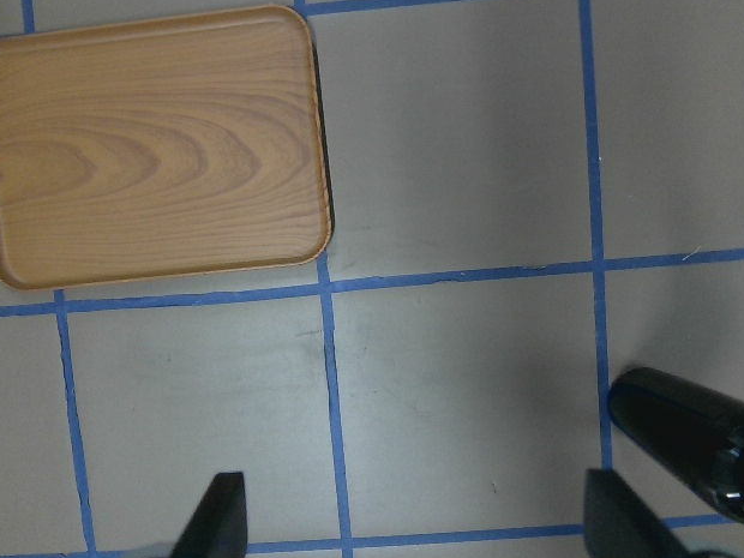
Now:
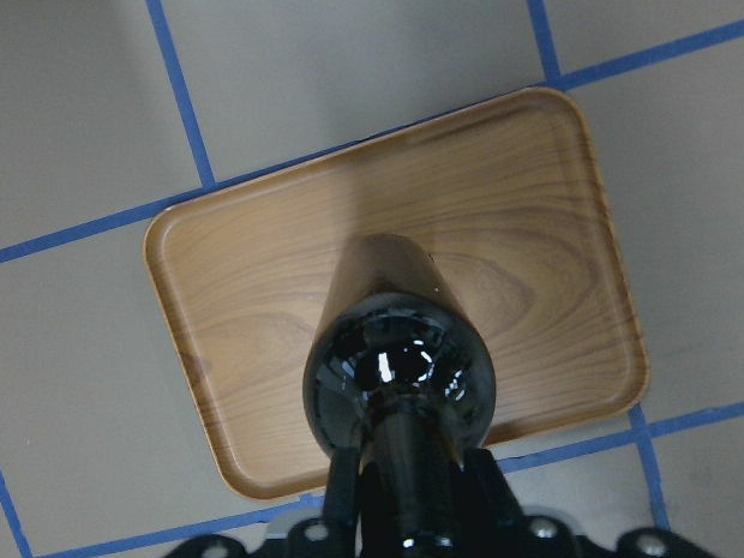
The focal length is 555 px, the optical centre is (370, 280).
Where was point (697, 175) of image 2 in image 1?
[390, 97]
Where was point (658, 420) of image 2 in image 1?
[338, 279]
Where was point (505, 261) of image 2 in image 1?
[242, 133]
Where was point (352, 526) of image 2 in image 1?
on the gripper
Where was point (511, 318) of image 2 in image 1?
[240, 179]
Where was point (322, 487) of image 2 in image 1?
[70, 288]
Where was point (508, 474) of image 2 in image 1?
[220, 304]
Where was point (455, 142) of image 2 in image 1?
[219, 35]
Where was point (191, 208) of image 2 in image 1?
[10, 46]
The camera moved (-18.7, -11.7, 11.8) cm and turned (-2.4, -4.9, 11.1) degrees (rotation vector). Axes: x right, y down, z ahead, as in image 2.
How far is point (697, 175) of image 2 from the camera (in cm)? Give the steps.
In image 1: (390, 97)
Lens distortion: small
Without the rotation = (390, 97) rotated by (2.4, 4.9, -11.1) degrees = (399, 65)
Disparity in x = 399 - 697 = -298 px
Pixels from centre = 399 - 370 = 29 px
Depth = (focal length · move right - pixels from centre · move ahead) / disparity = (555 · (-18.7) - 29 · 11.8) / (-298) = (-10378.5 - 342.2) / (-298) = -10720.7 / (-298) = 36.0 cm
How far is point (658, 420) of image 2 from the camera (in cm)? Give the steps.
In image 1: (338, 279)
Lens distortion: small
Without the rotation = (338, 279) rotated by (2.4, 4.9, -11.1) degrees = (383, 257)
Disparity in x = 383 - 658 = -275 px
Pixels from centre = 383 - 370 = 13 px
Depth = (focal length · move right - pixels from centre · move ahead) / disparity = (555 · (-18.7) - 13 · 11.8) / (-275) = (-10378.5 - 153.4) / (-275) = -10531.9 / (-275) = 38.3 cm
